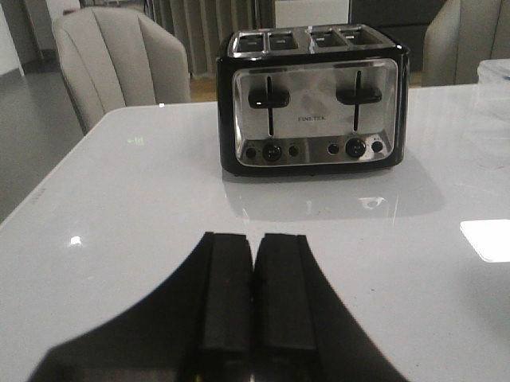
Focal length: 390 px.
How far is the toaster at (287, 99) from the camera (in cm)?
51.3
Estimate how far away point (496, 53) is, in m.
1.549
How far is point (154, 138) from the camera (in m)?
0.749
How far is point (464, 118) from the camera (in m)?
0.732
